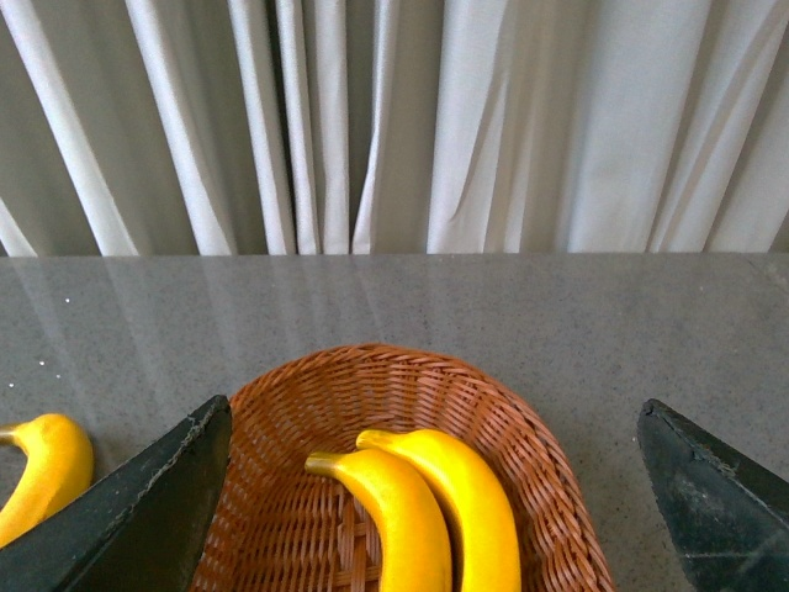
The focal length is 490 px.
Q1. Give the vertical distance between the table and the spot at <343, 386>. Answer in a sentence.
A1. It's 4.4 cm up.

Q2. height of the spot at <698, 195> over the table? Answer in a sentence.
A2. Its height is 8.3 cm.

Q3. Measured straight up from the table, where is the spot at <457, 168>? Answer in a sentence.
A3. It's 11.9 cm up.

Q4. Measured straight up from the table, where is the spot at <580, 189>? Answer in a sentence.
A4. Its height is 8.4 cm.

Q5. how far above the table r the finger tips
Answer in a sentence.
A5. The drop is 22.6 cm.

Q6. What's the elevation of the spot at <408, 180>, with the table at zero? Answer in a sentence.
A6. It's 9.2 cm up.

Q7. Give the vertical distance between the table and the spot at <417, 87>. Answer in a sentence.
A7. Its height is 19.8 cm.

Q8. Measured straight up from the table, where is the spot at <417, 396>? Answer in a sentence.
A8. Its height is 3.9 cm.

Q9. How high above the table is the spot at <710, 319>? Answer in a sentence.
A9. It's 0.0 cm up.

